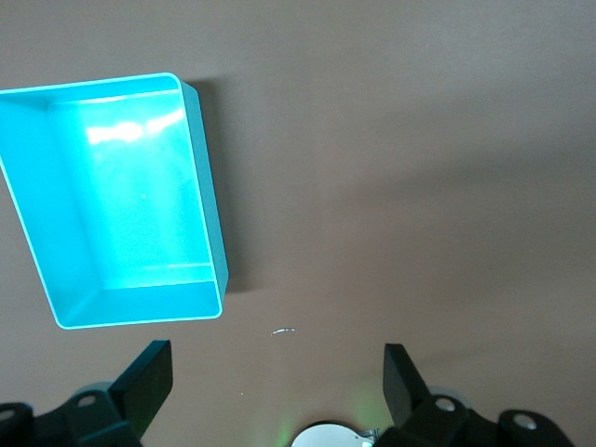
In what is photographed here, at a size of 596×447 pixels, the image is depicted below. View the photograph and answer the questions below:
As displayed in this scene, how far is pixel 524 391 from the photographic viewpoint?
669 millimetres

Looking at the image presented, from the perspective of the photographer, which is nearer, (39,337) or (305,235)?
(305,235)

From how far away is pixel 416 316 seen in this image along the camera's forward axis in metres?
0.62

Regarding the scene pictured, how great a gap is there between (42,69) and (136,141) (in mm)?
154

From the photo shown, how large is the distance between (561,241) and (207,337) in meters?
0.61

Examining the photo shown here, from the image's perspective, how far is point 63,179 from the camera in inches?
21.25

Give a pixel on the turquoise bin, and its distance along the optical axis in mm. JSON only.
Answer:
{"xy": [211, 220], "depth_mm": 508}

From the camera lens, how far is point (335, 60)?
494 mm

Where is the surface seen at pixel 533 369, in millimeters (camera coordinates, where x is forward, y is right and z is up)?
(653, 424, -259)

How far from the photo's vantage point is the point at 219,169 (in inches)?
21.33

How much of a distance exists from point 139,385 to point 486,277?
1.960 ft

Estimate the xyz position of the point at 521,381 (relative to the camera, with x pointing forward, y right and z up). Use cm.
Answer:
(66.2, 40.9, -28.5)

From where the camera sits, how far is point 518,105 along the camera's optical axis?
0.51 meters

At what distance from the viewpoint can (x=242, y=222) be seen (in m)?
0.57

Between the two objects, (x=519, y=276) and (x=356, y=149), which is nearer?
(x=356, y=149)

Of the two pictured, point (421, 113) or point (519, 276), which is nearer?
point (421, 113)

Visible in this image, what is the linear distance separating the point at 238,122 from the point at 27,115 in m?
0.28

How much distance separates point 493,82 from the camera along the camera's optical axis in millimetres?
501
